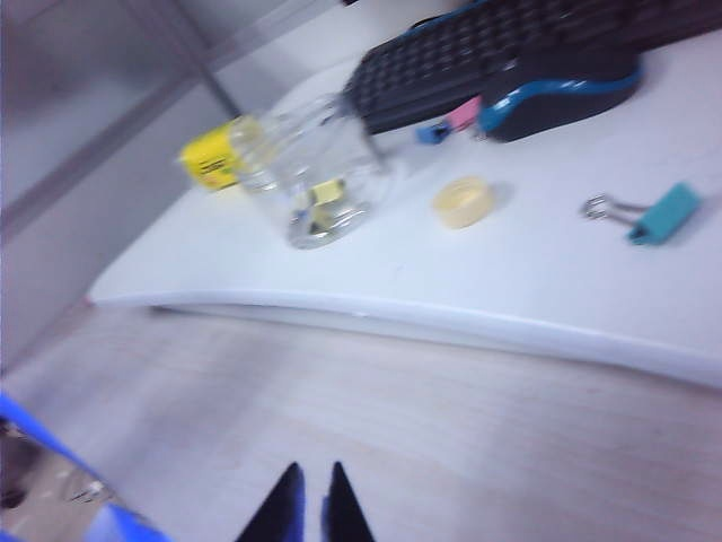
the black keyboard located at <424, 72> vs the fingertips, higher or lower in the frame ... higher
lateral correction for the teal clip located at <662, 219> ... right
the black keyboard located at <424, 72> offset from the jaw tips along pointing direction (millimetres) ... 404
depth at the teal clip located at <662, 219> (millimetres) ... 199
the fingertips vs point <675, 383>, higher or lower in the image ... lower
